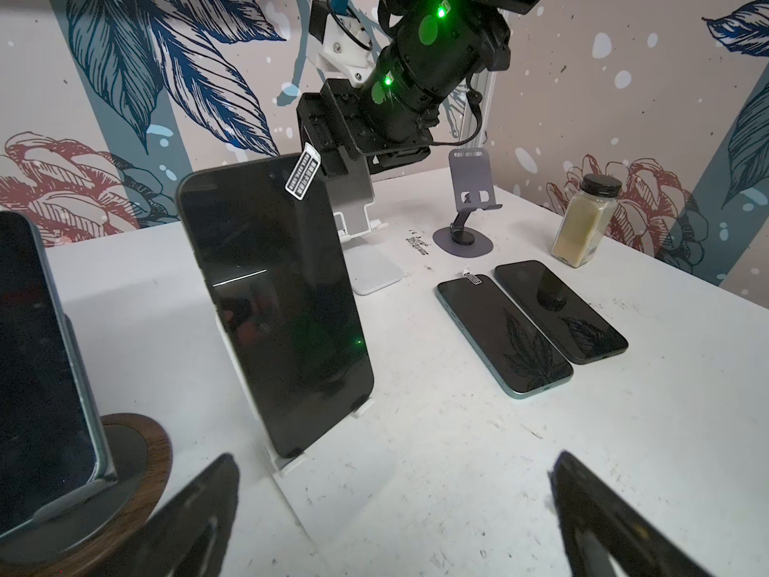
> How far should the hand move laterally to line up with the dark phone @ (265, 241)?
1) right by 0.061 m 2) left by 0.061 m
2
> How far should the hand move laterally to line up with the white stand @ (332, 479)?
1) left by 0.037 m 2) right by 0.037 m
1
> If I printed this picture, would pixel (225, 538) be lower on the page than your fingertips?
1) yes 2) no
1
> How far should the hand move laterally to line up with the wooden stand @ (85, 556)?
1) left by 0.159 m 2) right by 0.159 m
1
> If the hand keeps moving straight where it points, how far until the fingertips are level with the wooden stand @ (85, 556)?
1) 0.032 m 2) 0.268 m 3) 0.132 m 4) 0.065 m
1
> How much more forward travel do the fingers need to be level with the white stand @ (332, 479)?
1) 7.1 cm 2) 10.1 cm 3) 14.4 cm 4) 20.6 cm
1
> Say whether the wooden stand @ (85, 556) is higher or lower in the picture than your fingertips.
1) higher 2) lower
2
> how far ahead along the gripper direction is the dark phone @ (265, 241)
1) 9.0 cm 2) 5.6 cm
1
